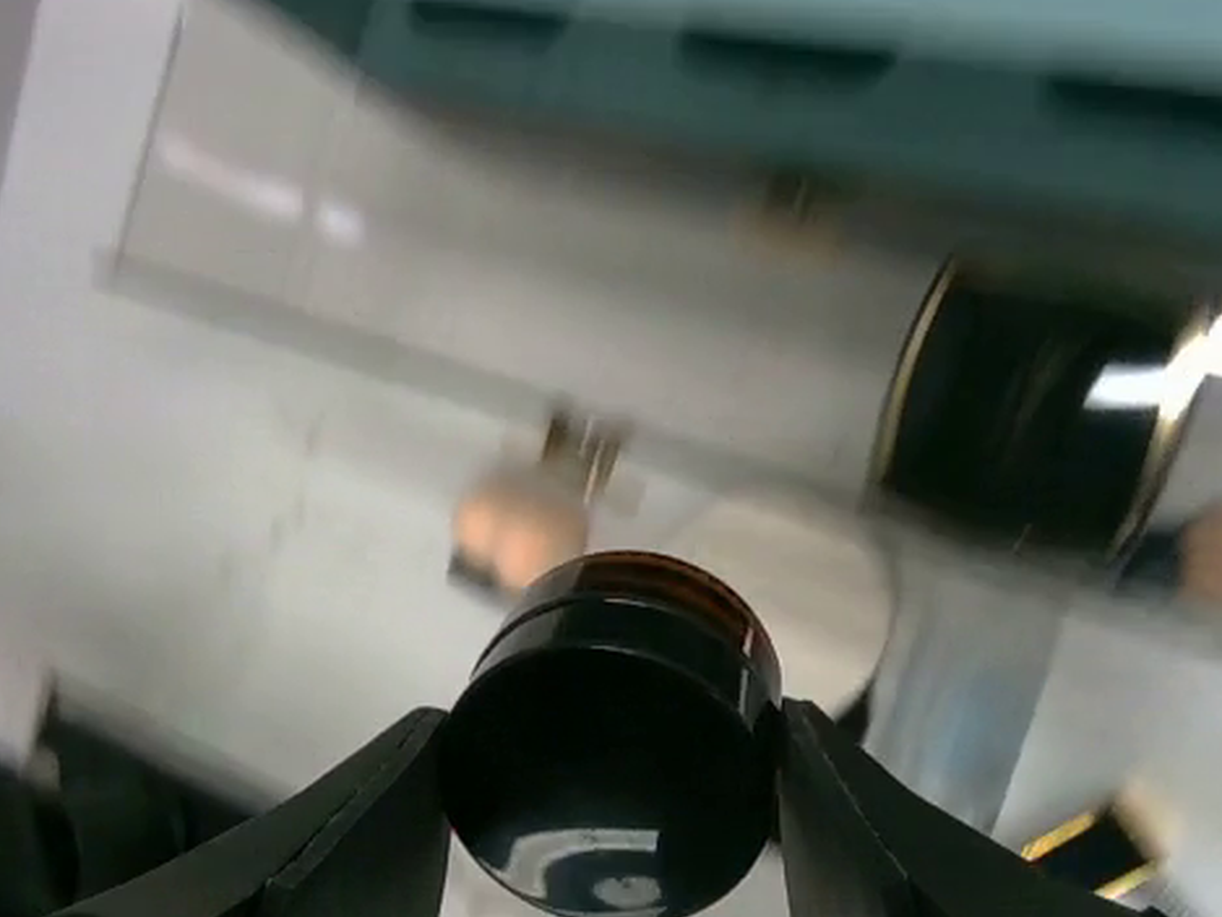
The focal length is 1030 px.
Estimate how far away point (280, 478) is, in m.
0.482
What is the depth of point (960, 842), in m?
0.091
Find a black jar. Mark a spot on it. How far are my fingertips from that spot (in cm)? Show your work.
Where the fingertips would meet: at (615, 727), depth ≈ 14.9 cm
Black jar: at (608, 777), depth ≈ 13.3 cm
Forward = object depth − fingertip depth = 13.3 − 14.9 = -1.6 cm
Right of the fingertips ≈ 0.0 cm
Down from the fingertips ≈ 0.4 cm
Distance = √(forward² + right² + down²) = √((-1.6)² + 0.0² + 0.4²) = 1.6 cm
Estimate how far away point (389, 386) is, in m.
0.456
